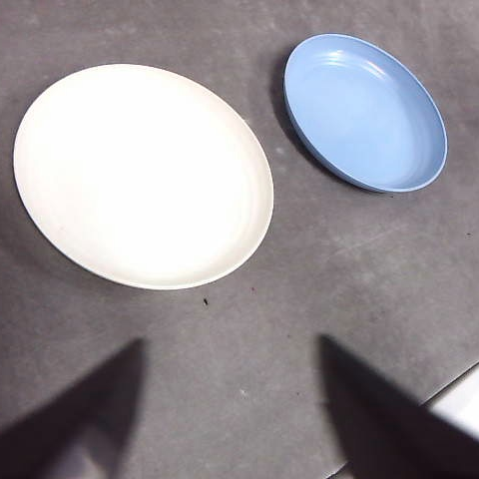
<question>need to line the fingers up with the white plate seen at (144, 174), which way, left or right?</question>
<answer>left</answer>
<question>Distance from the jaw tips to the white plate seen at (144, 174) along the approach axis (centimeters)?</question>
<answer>26.4</answer>
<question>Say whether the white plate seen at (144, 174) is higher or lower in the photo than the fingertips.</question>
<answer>higher</answer>
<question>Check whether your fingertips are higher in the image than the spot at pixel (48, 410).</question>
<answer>yes</answer>
